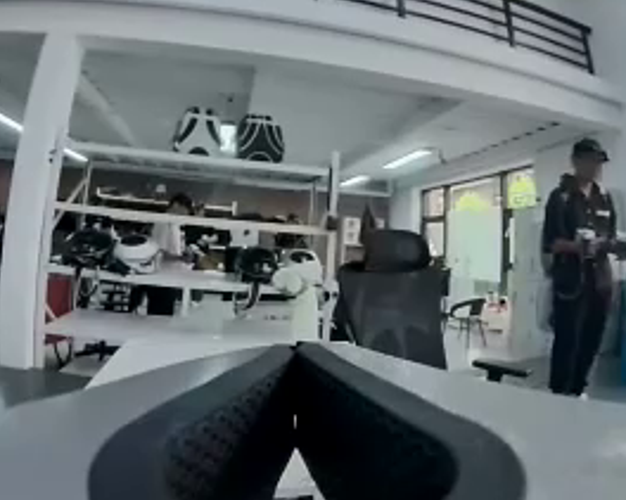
Estimate the camera's range to point (34,183). (in centimeters) Format: JSON
Answer:
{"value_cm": 191}
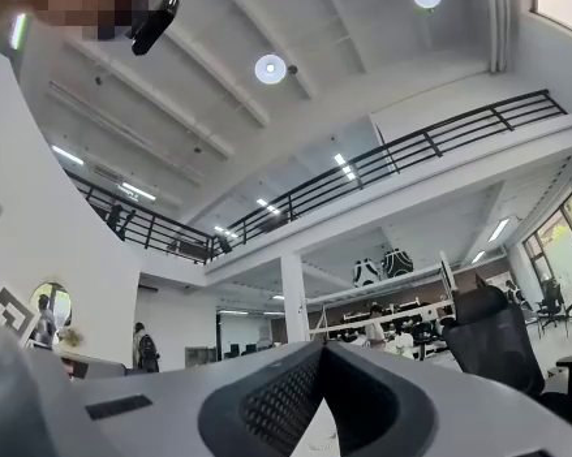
Estimate the camera's range to point (226,106). (in centimeters) Format: JSON
Answer:
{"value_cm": 491}
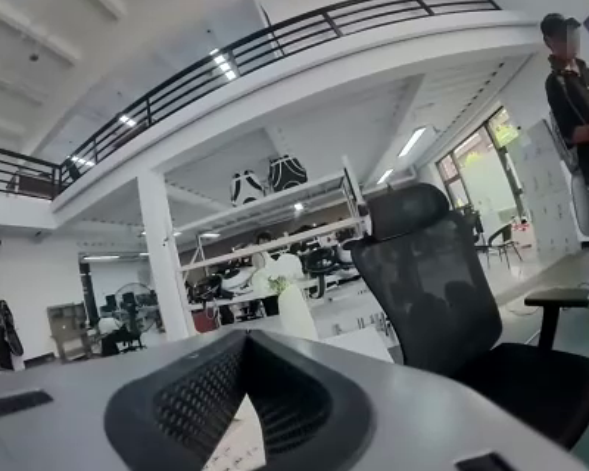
Estimate the camera's range to point (246,283). (in centimeters) Format: JSON
Answer:
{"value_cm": 210}
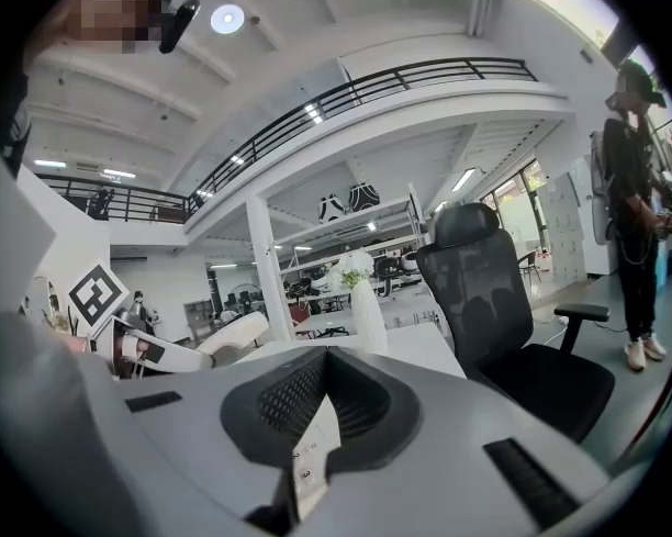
Estimate the camera's range to point (262,124). (in centimeters) Format: JSON
Answer:
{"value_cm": 407}
